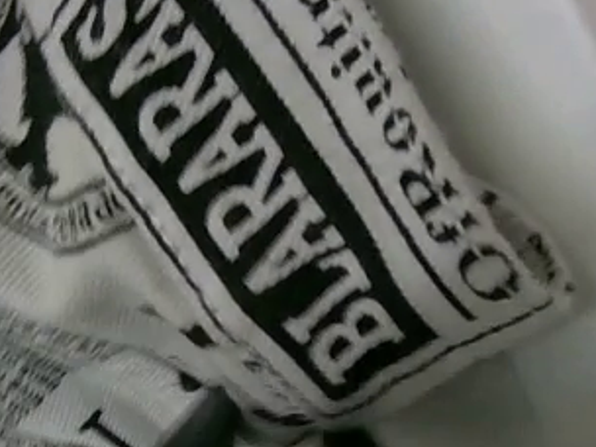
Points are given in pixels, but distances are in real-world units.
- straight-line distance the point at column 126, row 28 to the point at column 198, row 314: 4 cm
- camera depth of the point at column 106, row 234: 12 cm
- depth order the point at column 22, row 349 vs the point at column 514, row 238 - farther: the point at column 22, row 349
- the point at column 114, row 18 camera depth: 11 cm
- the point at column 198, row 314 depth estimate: 12 cm
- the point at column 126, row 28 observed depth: 11 cm
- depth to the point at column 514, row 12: 10 cm
